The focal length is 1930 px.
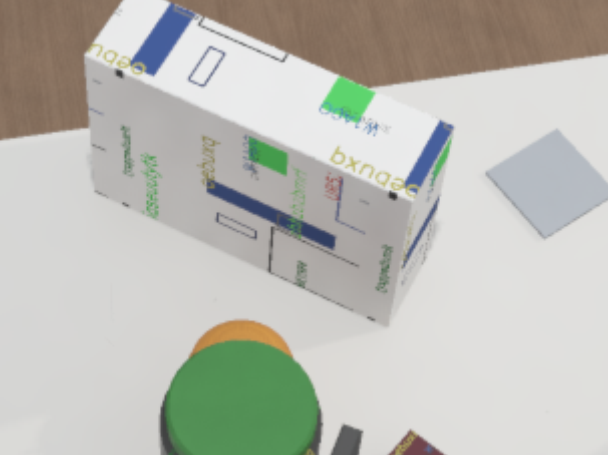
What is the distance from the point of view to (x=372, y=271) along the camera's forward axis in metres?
1.17

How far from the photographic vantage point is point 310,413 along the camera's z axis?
102.1 cm

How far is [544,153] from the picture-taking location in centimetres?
129.1

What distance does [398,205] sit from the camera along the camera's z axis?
1.10m

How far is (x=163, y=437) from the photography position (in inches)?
40.54

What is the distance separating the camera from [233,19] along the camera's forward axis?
99.04 inches

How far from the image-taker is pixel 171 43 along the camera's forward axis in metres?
1.14

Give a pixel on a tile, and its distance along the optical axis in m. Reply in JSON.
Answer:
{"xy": [550, 183], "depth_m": 1.279}

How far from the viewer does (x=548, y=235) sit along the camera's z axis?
4.129 ft
